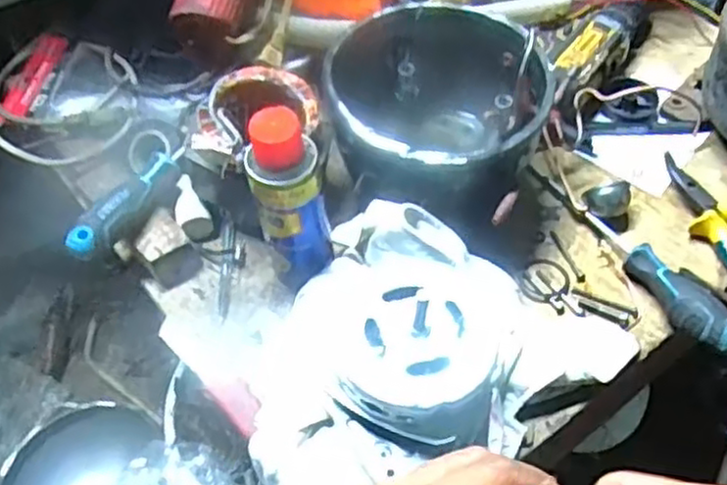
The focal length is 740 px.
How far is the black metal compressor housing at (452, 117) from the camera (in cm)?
63.3
